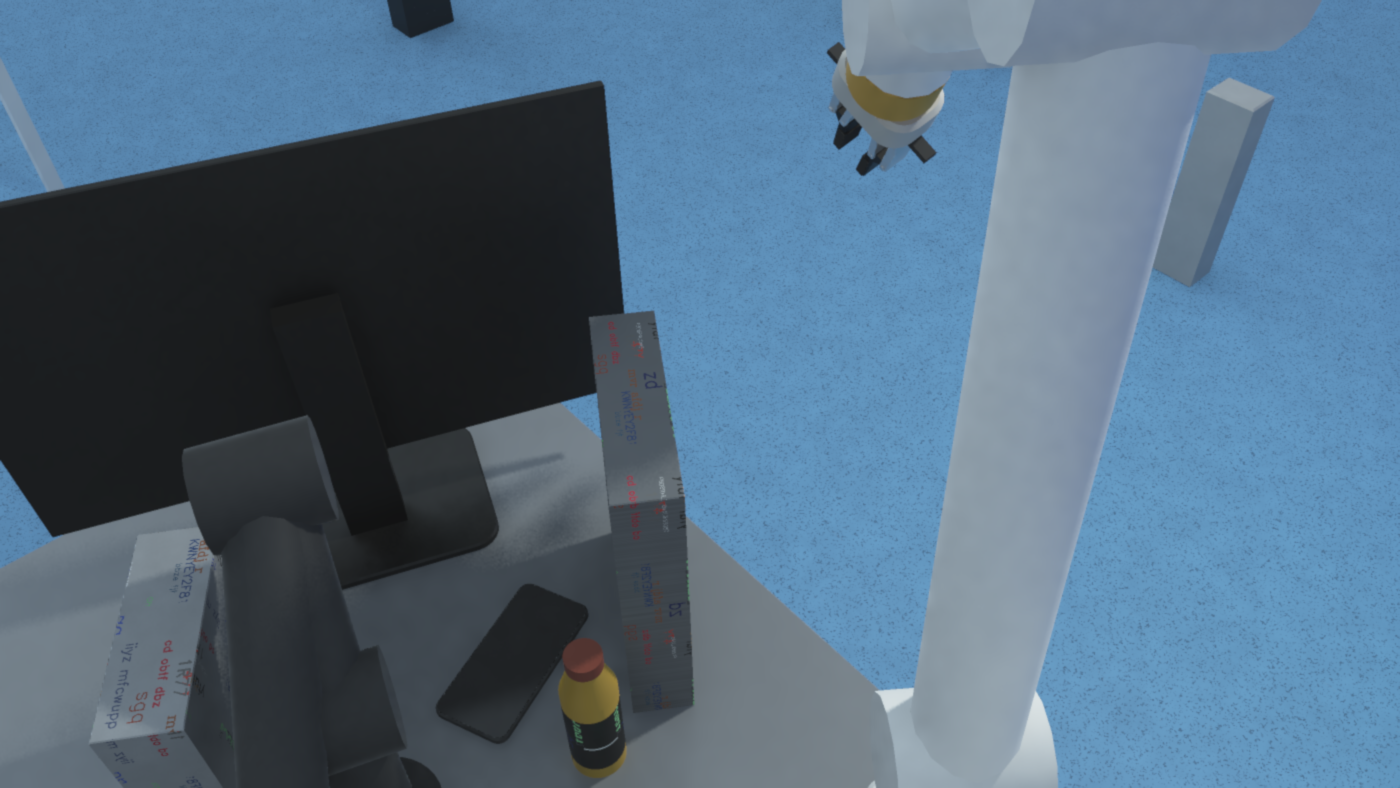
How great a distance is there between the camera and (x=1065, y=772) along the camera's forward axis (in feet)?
6.003

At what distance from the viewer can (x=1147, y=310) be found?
8.533 feet

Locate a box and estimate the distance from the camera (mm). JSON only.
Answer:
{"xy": [168, 671], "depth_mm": 779}

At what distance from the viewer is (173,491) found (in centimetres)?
103.9

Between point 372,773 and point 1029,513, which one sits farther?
point 372,773

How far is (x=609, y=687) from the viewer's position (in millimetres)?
878

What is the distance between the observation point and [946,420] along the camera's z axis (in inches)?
93.46

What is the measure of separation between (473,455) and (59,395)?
1.272 feet

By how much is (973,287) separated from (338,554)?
1.889 m

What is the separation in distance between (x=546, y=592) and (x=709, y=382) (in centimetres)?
142.2

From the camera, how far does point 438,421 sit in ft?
3.586

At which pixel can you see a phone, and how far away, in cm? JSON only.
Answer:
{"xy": [512, 663], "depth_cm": 101.6}

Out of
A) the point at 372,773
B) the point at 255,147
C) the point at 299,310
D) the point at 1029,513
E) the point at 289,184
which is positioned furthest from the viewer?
the point at 255,147

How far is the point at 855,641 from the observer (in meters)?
2.007

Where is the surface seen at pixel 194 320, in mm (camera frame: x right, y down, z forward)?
(-406, -59, 928)

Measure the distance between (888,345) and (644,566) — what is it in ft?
5.799

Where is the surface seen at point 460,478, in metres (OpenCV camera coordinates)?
(-0.242, 0.085, 1.167)

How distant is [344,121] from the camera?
322.8 centimetres

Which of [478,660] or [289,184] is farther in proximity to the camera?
[478,660]
